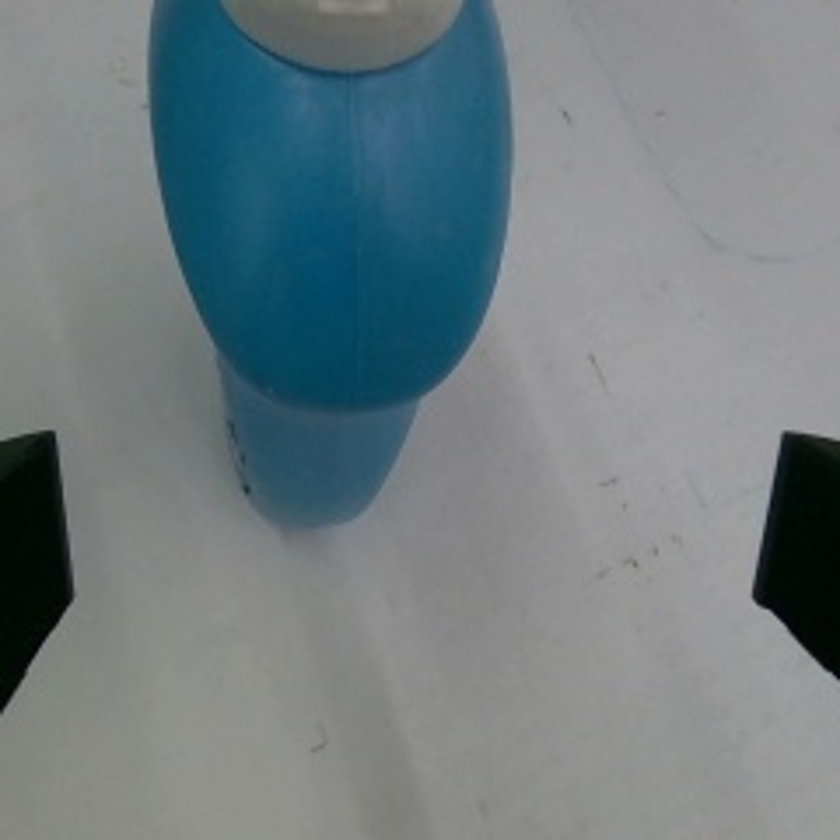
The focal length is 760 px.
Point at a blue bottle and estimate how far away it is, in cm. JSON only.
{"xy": [334, 127], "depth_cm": 9.4}
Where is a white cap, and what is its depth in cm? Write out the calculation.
Pixel: (351, 36)
Opposite edges: (250, 36), (439, 36)
Size in the image = 439 - 250 = 189 px
Physical size ≈ 2.3 cm
Distance = focal length * physical size / size in the image = 760 * 2.3 / 189 = 9.2 cm
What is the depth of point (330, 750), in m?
0.24
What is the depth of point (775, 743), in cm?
24.8
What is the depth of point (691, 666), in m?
0.25
